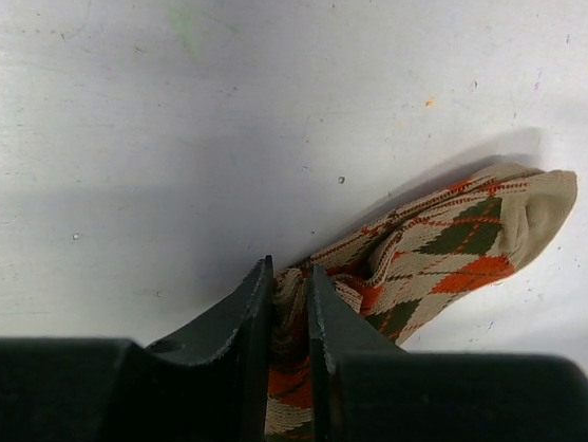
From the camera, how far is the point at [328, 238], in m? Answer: Approximately 0.163 m.
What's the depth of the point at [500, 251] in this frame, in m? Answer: Approximately 0.185 m.
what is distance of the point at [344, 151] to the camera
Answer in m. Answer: Approximately 0.146 m.
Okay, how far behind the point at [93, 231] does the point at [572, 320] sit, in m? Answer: Approximately 0.185 m.
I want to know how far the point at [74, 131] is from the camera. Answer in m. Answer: Approximately 0.108 m.
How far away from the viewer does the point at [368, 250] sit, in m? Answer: Approximately 0.164 m.
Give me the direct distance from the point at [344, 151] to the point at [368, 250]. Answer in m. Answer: Approximately 0.042 m.
